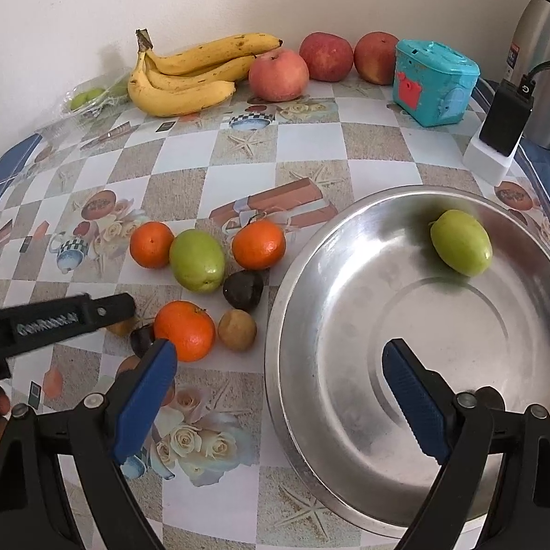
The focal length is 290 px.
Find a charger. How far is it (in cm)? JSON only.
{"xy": [498, 130], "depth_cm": 18.3}
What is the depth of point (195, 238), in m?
0.19
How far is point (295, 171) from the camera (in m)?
0.24
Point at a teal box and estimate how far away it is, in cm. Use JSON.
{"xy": [433, 84], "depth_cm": 21.2}
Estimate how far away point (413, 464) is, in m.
0.13
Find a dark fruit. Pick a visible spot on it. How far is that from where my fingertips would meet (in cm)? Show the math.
Where the fingertips would meet: at (280, 343), depth ≈ 12.9 cm
Dark fruit: at (243, 290), depth ≈ 18.0 cm
Forward = object depth - fingertip depth = 18.0 - 12.9 = 5.1 cm
Right of the fingertips ≈ -2.3 cm
Down from the fingertips ≈ -2.0 cm
Distance = √(forward² + right² + down²) = √(5.1² + (-2.3)² + (-2.0)²) = 5.9 cm
